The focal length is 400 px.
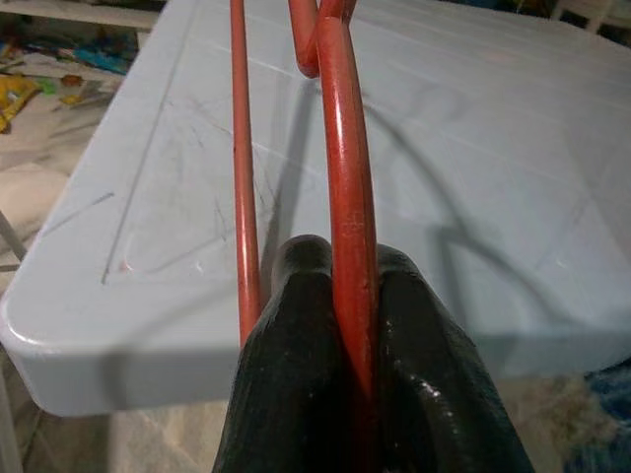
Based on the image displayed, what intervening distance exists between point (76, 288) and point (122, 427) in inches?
32.17

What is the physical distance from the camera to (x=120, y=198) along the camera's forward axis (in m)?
0.188

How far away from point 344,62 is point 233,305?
0.103m

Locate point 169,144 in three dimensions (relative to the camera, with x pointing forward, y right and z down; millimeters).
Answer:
(230, -86, -53)

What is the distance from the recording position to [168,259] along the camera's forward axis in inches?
6.49

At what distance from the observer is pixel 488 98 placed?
38.4 cm

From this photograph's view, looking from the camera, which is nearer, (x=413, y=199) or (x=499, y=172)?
(x=413, y=199)

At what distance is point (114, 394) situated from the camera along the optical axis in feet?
0.487

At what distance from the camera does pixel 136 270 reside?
0.158 m

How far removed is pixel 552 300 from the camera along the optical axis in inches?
7.40

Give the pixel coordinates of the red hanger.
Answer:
(340,168)

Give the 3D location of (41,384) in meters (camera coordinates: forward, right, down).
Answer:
(0.139, -0.097, 0.052)

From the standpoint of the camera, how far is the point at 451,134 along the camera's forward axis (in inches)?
12.02

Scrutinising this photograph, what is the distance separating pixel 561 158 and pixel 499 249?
156 millimetres

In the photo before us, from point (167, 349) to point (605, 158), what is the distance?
0.360 m

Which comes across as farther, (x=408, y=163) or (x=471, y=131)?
(x=471, y=131)

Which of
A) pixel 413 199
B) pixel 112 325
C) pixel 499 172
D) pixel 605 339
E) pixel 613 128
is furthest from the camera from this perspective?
pixel 613 128

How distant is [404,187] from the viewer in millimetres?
236
